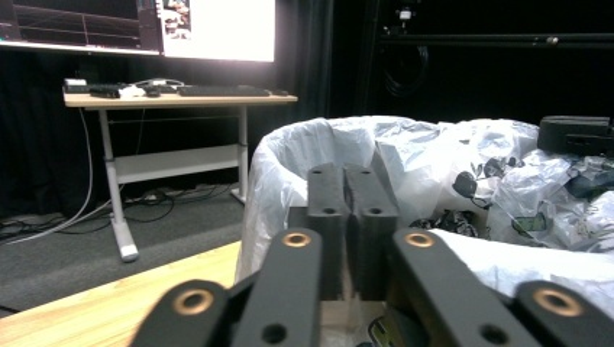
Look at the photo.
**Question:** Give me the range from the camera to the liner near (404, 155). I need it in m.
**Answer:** 0.27

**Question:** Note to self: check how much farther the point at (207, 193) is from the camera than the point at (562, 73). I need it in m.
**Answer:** 1.20

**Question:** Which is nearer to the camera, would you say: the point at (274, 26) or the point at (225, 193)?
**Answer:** point at (274, 26)

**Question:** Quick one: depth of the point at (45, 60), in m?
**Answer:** 1.47

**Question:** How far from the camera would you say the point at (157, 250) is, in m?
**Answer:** 1.53

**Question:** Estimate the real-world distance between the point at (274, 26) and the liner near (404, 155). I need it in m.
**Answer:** 1.70

